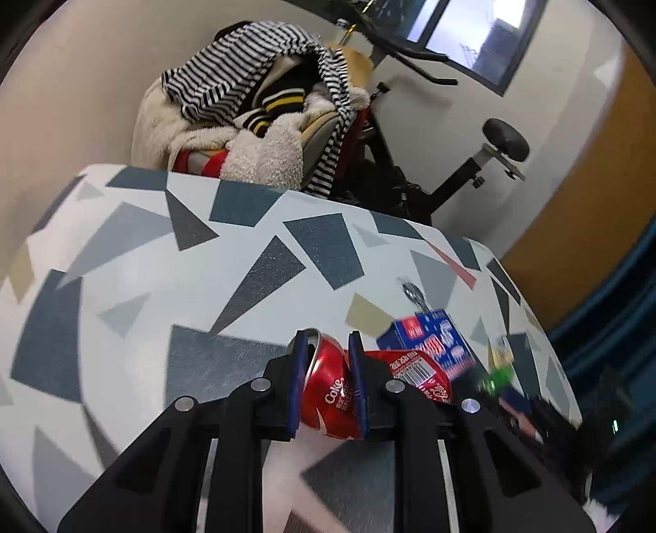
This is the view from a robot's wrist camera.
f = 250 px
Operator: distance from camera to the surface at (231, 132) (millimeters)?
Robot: 529 millimetres, roughly.
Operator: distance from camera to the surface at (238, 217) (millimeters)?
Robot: 316 millimetres, roughly.
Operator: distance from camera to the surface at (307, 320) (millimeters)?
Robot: 248 millimetres, roughly.
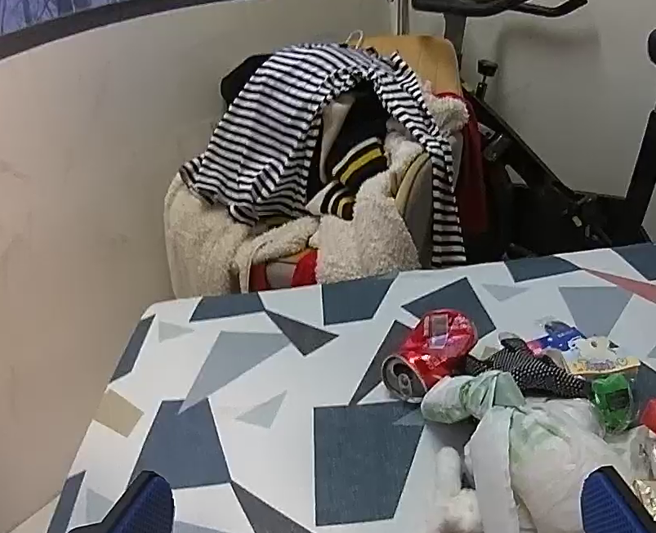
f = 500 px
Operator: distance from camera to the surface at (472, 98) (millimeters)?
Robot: 1230 millimetres, roughly.
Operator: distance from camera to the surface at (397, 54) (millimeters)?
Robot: 1007 millimetres, roughly.
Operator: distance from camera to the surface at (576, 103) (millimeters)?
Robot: 1286 millimetres, roughly.
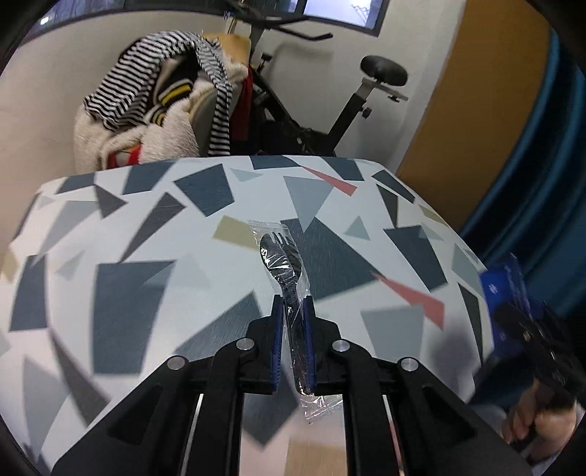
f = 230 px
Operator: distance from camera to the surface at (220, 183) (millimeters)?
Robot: 379 millimetres, roughly.
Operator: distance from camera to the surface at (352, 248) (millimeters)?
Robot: 330 millimetres, roughly.
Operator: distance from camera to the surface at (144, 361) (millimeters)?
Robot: 164 millimetres, roughly.
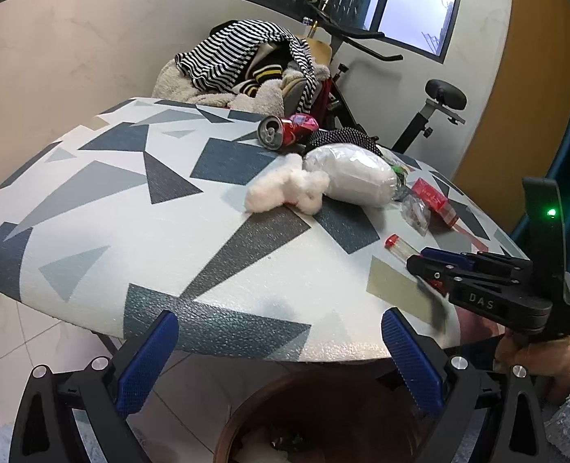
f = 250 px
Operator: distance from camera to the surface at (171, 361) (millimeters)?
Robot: 519 millimetres, roughly.
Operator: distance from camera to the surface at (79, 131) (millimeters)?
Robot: 298 millimetres, roughly.
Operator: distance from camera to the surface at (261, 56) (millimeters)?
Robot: 730 millimetres, roughly.
